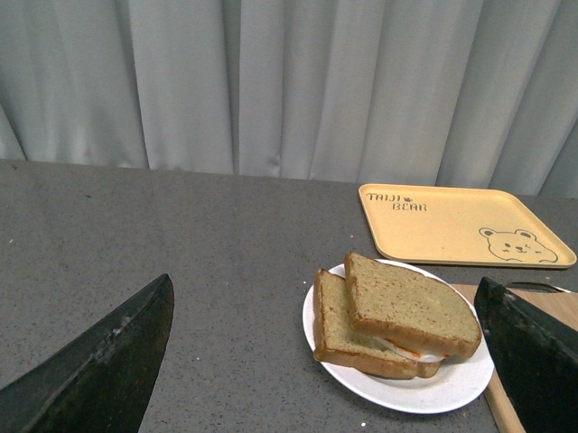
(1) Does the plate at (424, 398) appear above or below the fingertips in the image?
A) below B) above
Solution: A
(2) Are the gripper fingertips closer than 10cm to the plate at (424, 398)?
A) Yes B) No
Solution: B
